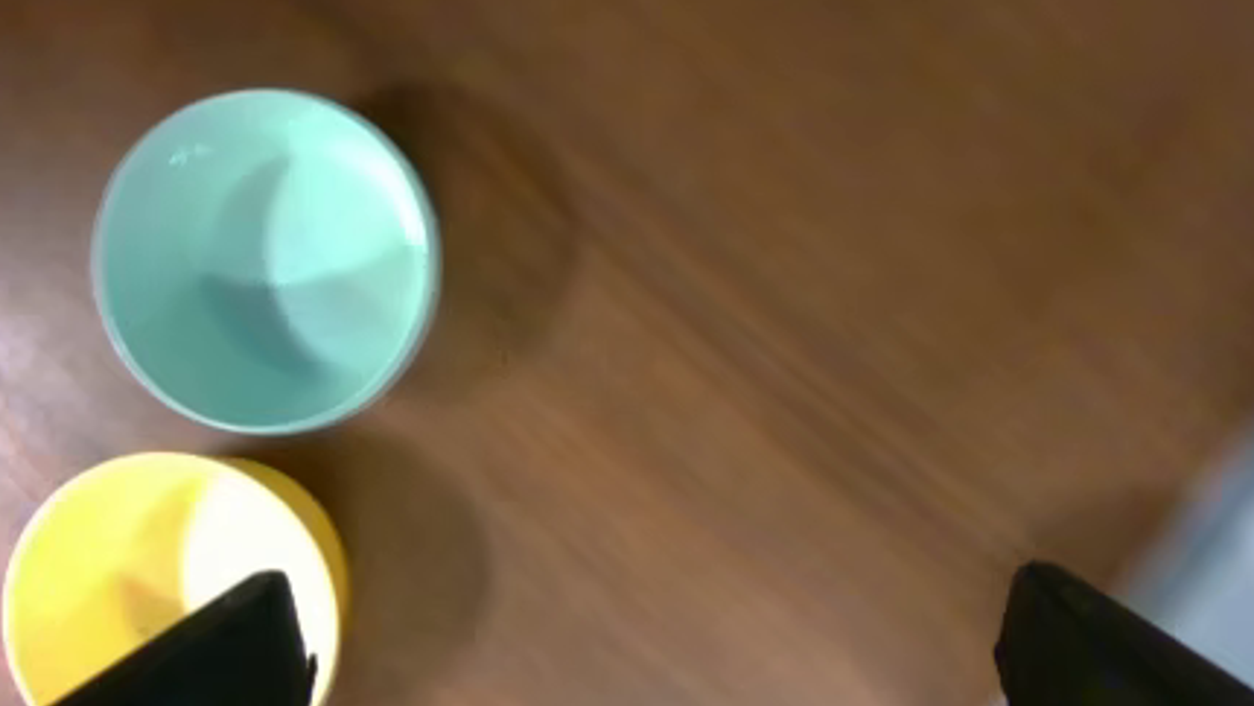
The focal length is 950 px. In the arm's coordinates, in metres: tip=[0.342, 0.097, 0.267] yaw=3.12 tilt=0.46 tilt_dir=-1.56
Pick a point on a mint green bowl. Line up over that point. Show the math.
Mint green bowl: pixel (263, 234)
Spot straight below the gripper: (672, 368)
Error right in the picture ≈ -0.162 m
Error up in the picture ≈ 0.051 m
Picture right, in the arm's axes = (cos(yaw), sin(yaw)) = (cos(3.12), sin(3.12)) = (-1.000, 0.022)
Picture up, in the arm's axes = (-sin(yaw), cos(yaw)) = (-0.022, -1.000)
Move = error right × picture right + error up × picture up = -0.162 × (-1.000, 0.022) + 0.051 × (-0.022, -1.000) = (0.161, -0.055) m
New position = tip + move = (0.342, 0.097) + (0.161, -0.055) = (0.503, 0.042) m
Length of the move = √(0.161² + (-0.055)²) = 0.170 m
Lined up already (within 0.02 m)? 0.170 ≥ 0.02, so no
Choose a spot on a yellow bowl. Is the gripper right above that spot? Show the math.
Yellow bowl: pixel (167, 523)
Spot straight below the gripper: (672, 368)
Error right in the picture ≈ -0.199 m
Error up in the picture ≈ -0.064 m
Picture right, in the arm's axes = (cos(yaw), sin(yaw)) = (cos(3.12), sin(3.12)) = (-1.000, 0.022)
Picture up, in the arm's axes = (-sin(yaw), cos(yaw)) = (-0.022, -1.000)
Move = error right × picture right + error up × picture up = -0.199 × (-1.000, 0.022) + (-0.064) × (-0.022, -1.000) = (0.200, 0.060) m
New position = tip + move = (0.342, 0.097) + (0.200, 0.060) = (0.542, 0.157) m
Length of the move = √(0.200² + 0.060²) = 0.209 m
Lined up (within 0.02 m)? 0.209 ≥ 0.02, so no
